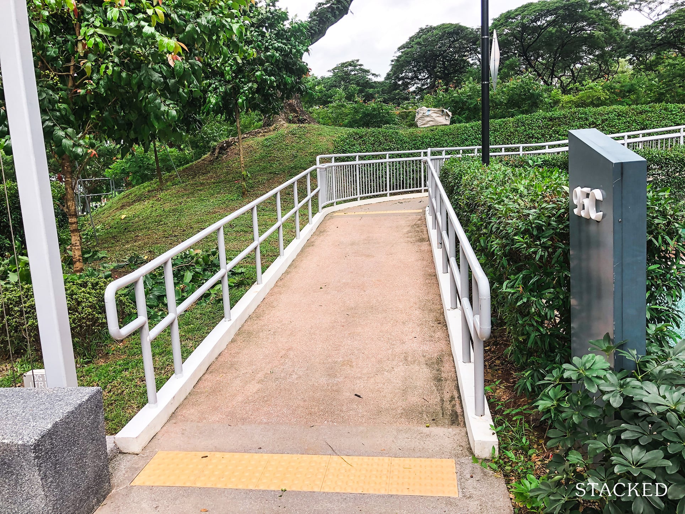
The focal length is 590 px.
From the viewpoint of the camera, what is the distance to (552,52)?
41.0 meters

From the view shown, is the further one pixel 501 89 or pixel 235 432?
pixel 501 89

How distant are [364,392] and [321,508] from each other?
138 cm

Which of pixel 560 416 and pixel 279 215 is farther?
pixel 279 215

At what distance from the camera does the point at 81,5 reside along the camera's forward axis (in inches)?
243

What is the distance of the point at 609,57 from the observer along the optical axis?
40281mm

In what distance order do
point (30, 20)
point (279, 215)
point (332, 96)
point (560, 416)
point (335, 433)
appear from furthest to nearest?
point (332, 96) > point (279, 215) > point (30, 20) > point (335, 433) > point (560, 416)

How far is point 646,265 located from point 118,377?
3999 millimetres

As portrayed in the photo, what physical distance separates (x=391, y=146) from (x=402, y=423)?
17.9 meters

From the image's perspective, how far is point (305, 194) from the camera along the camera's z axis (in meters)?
16.8

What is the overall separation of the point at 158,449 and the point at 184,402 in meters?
0.67

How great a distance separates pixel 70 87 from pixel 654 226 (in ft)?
21.2

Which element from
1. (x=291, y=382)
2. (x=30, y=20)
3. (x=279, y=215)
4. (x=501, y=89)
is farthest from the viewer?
(x=501, y=89)

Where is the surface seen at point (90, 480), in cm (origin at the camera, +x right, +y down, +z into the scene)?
(-123, 109, 290)

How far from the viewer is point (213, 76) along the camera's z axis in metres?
14.4

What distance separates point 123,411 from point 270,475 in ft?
5.17

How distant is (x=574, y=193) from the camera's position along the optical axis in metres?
2.94

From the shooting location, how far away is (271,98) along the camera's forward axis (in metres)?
14.3

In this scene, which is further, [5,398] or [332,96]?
[332,96]

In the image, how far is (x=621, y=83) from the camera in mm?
30031

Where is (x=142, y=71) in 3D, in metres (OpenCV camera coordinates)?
(-2.13, -1.97, 6.31)

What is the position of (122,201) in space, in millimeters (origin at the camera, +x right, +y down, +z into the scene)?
(-7019, -1759, 18859)

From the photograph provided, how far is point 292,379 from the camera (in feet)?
14.6
